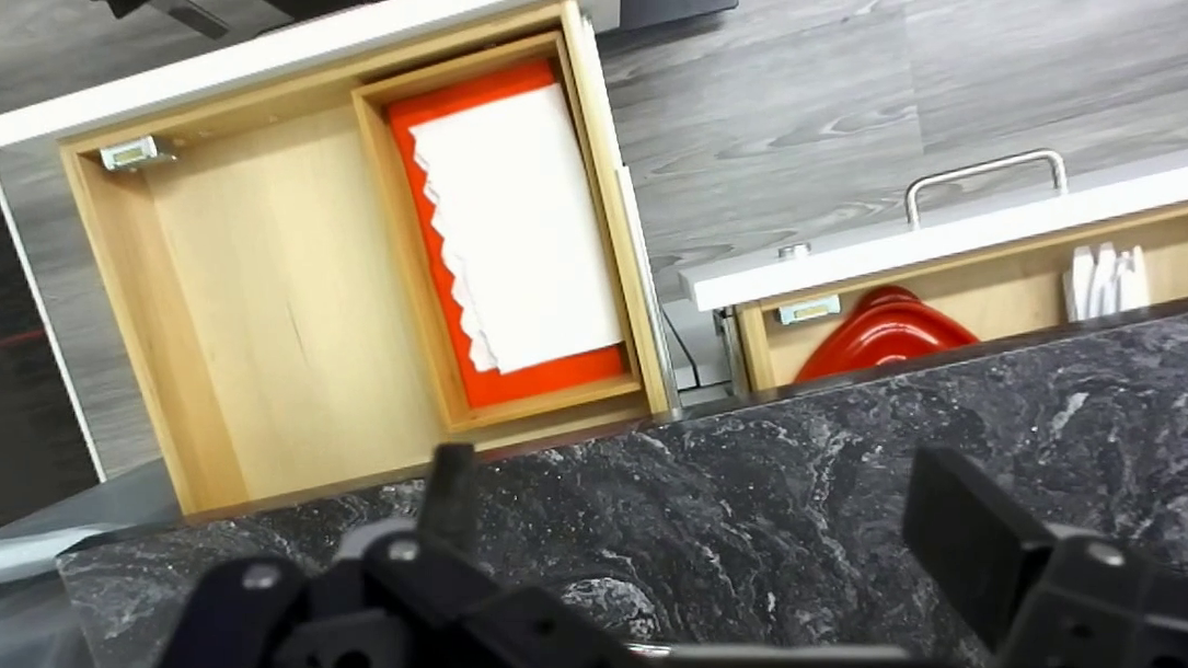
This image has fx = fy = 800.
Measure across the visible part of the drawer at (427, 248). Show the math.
Physical span ≈ 38.4 cm
Edges: (119, 324), (628, 200)
Span in the image = √((628 - 119)² + (324 - 200)²) = 524 px
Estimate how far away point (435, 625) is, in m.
0.10
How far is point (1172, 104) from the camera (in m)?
1.23
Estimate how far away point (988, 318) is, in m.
0.61
